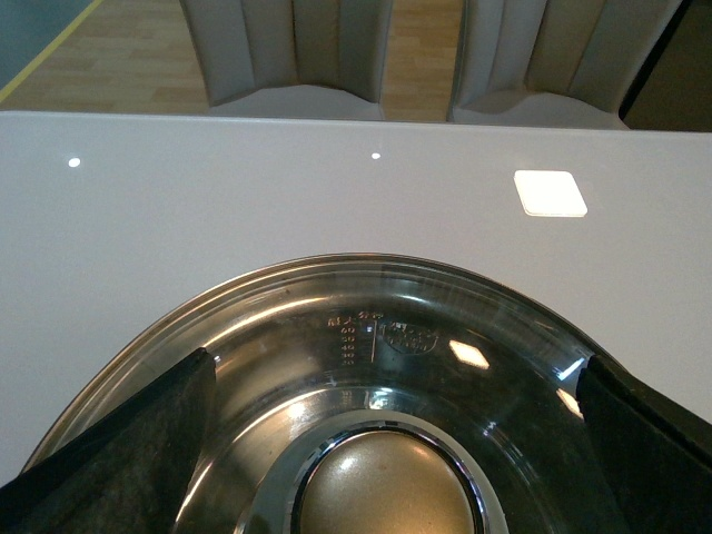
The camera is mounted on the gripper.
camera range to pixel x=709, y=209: 48.1 cm
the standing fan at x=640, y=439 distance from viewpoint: not found
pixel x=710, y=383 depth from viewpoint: 34.6 cm
